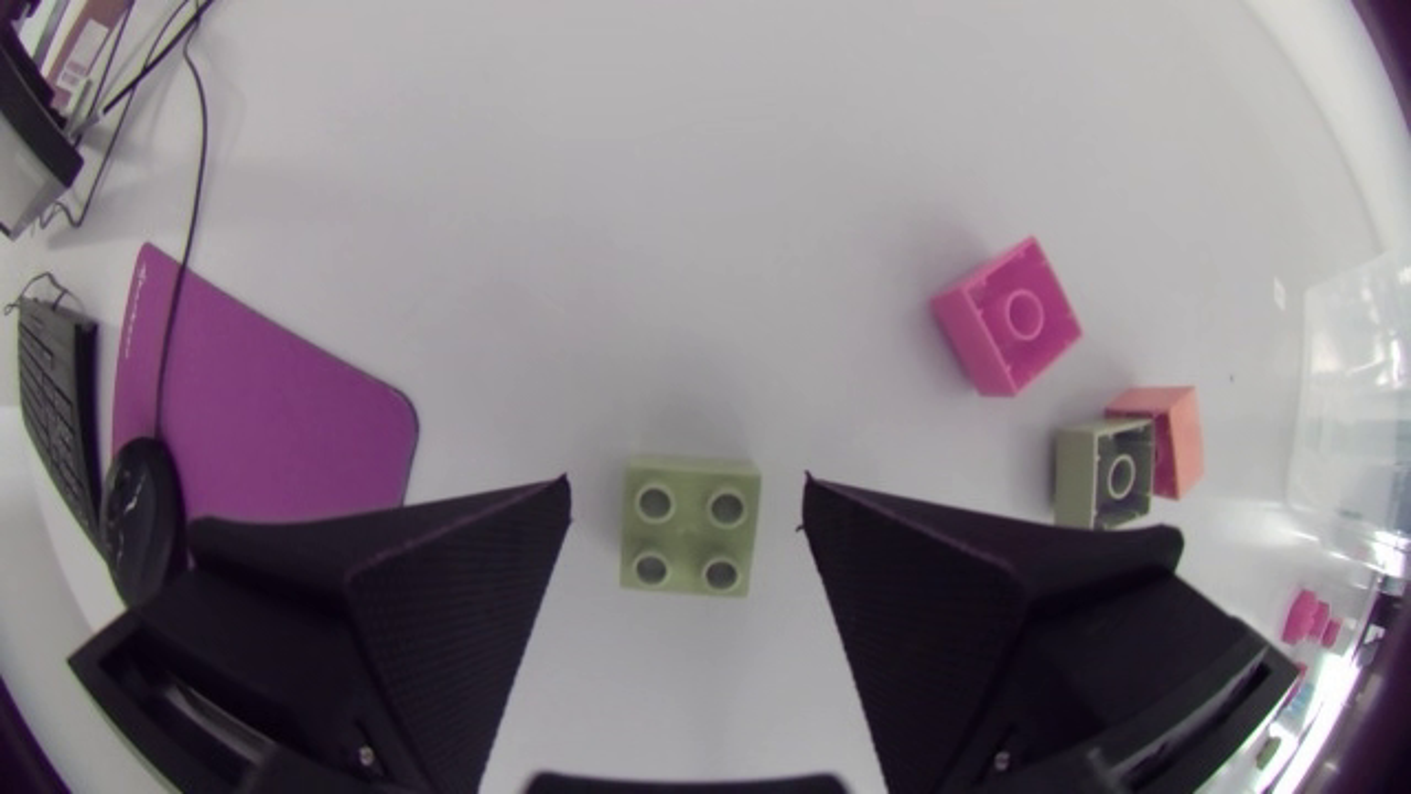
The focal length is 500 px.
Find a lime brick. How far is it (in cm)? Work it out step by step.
Position in the image: (691, 526)
Edge pixels: (625, 520), (757, 531)
Span in the image = √((757 − 625)² + (531 − 520)²) = 132 px
True span ≈ 3.1 cm
Depth = focal length × true span / span in the image = 500 × 3.1 / 132 = 11.7 cm
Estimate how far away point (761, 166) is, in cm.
13.5
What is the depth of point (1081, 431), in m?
0.111
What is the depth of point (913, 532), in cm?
6.2
